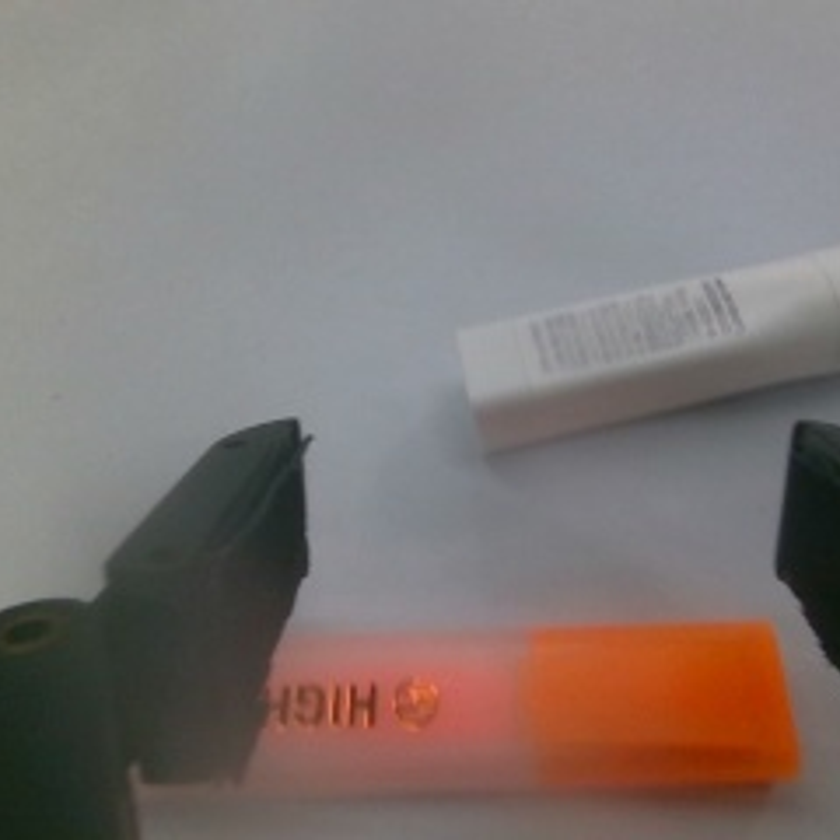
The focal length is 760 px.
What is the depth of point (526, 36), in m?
0.222
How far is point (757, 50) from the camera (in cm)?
21.0
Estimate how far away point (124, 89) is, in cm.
22.6
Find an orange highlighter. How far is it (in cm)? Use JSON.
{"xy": [638, 708], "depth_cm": 11.7}
